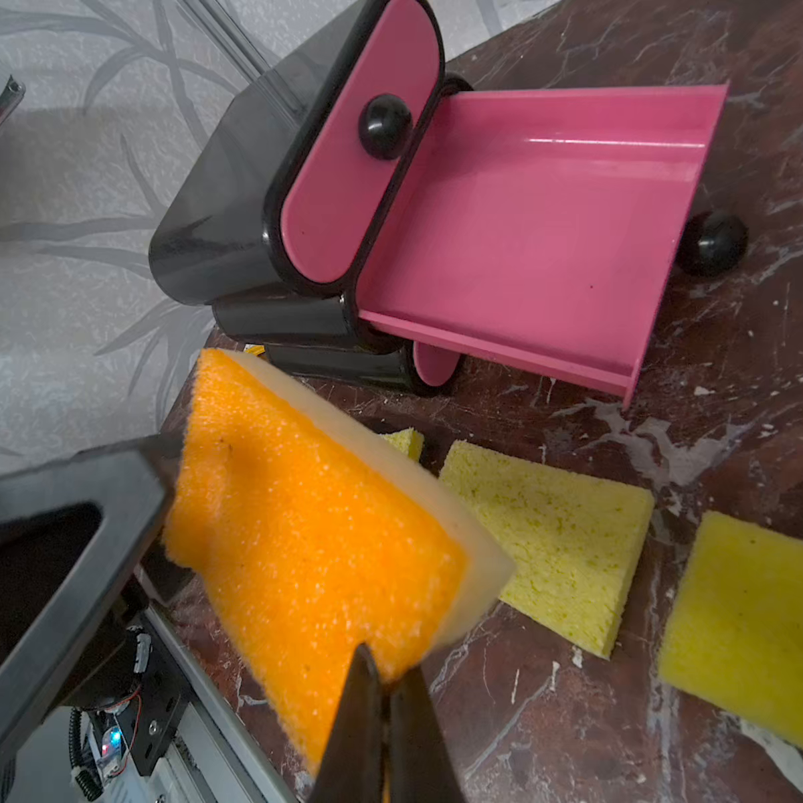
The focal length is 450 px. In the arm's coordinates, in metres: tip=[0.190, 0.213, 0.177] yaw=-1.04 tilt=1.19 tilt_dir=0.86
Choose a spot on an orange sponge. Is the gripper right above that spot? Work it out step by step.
Orange sponge: pixel (326, 539)
Spot straight below the gripper: (621, 708)
Gap right in the image ≈ -0.003 m
Gap up in the image ≈ 0.020 m
Image right, in the arm's axes = (cos(yaw), sin(yaw)) = (cos(-1.04), sin(-1.04)) = (0.506, -0.862)
Image up, in the arm's axes = (-sin(yaw), cos(yaw)) = (0.862, 0.506)
Move = gap right × image right + gap up × image up = -0.003 × (0.506, -0.862) + 0.020 × (0.862, 0.506) = (0.016, 0.013) m
New position = tip + move = (0.190, 0.213) + (0.016, 0.013) = (0.206, 0.226) m
Length of the move = √(0.016² + 0.013²) = 0.021 m
Lined up (within 0.02 m)? 0.021 ≥ 0.02, so no
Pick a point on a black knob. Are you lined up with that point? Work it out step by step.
Black knob: pixel (389, 118)
Spot straight below the gripper: (621, 708)
Gap right in the image ≈ -0.006 m
Gap up in the image ≈ 0.243 m
Image right, in the arm's axes = (cos(yaw), sin(yaw)) = (cos(-1.04), sin(-1.04)) = (0.506, -0.862)
Image up, in the arm's axes = (-sin(yaw), cos(yaw)) = (0.862, 0.506)
Move = gap right × image right + gap up × image up = -0.006 × (0.506, -0.862) + 0.243 × (0.862, 0.506) = (0.206, 0.128) m
New position = tip + move = (0.190, 0.213) + (0.206, 0.128) = (0.396, 0.341) m
Length of the move = √(0.206² + 0.128²) = 0.243 m
Lined up (within 0.02 m)? 0.243 ≥ 0.02, so no
